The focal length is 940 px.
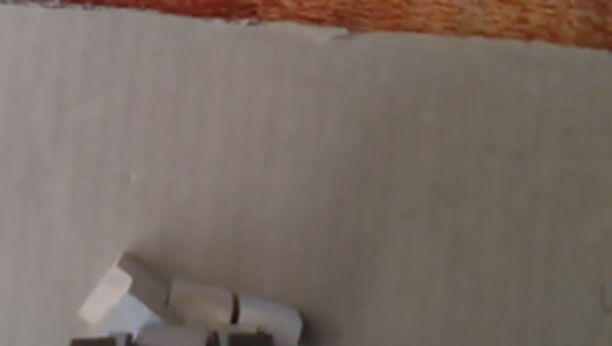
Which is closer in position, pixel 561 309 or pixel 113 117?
pixel 113 117

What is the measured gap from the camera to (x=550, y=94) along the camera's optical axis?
32.5 cm

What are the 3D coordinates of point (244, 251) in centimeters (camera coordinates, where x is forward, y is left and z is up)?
(31.6, 2.0, -2.6)

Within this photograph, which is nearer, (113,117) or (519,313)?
(113,117)

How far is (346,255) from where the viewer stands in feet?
1.051

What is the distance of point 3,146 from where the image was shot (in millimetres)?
303

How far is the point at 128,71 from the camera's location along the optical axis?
306 millimetres

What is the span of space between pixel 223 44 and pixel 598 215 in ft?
0.447

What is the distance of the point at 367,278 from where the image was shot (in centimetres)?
32.2

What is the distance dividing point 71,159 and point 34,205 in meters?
0.020

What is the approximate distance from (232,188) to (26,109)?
0.241 ft

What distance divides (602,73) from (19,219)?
19.9 centimetres

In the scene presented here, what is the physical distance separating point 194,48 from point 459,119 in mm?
91

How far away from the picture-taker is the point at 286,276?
31.9 cm

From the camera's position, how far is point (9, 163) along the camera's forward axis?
0.996ft

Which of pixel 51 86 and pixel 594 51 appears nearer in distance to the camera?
pixel 51 86

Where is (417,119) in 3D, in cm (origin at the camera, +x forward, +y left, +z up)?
(32.0, -3.7, 1.8)

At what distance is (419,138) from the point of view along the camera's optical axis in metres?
0.320

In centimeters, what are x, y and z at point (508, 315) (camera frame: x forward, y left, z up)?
(32.9, -6.6, -4.6)

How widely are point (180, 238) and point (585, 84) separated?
5.67 inches

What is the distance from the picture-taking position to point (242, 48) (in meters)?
0.310
